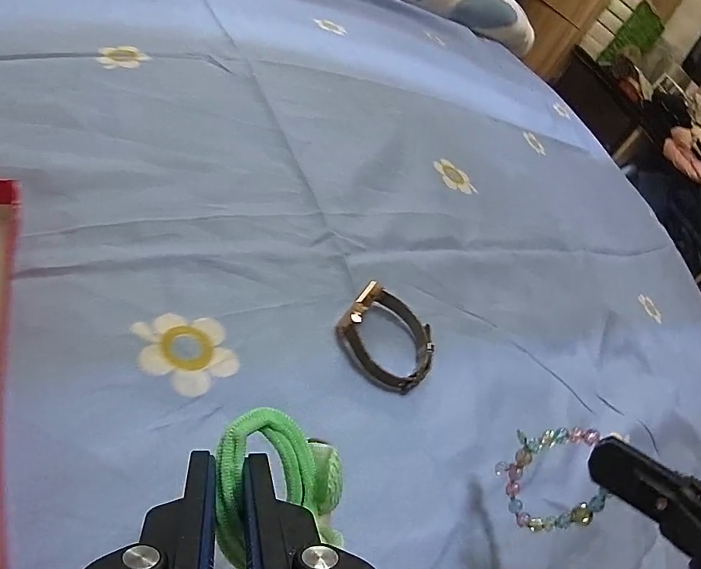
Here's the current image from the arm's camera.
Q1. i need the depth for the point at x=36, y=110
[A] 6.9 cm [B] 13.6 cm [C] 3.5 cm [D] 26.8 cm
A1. [D] 26.8 cm

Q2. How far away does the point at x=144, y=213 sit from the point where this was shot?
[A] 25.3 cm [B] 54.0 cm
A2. [A] 25.3 cm

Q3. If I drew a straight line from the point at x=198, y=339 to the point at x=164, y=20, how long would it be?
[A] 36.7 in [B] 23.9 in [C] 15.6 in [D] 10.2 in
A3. [C] 15.6 in

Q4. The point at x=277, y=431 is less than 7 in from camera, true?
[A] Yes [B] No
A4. [A] Yes

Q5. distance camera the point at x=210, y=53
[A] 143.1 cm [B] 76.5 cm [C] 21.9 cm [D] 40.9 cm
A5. [D] 40.9 cm

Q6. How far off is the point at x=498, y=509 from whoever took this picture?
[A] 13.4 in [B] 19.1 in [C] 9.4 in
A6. [C] 9.4 in

